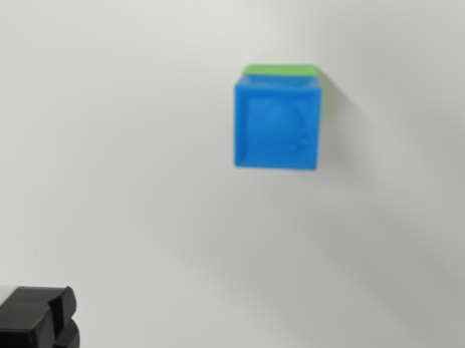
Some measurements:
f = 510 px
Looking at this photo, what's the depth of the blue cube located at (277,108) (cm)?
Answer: 31.9 centimeters
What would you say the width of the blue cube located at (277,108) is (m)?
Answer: 0.053 meters
